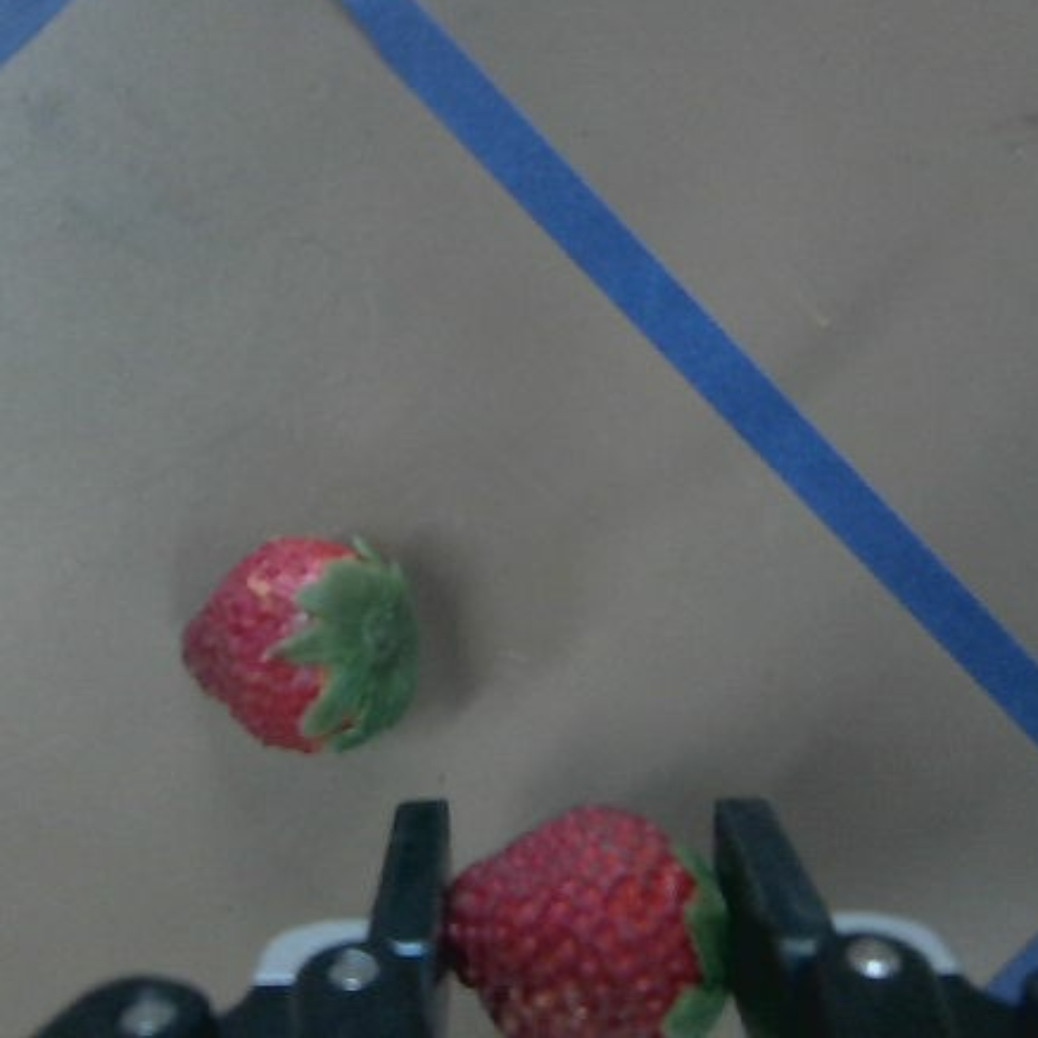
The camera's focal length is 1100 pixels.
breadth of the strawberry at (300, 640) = 0.03 meters
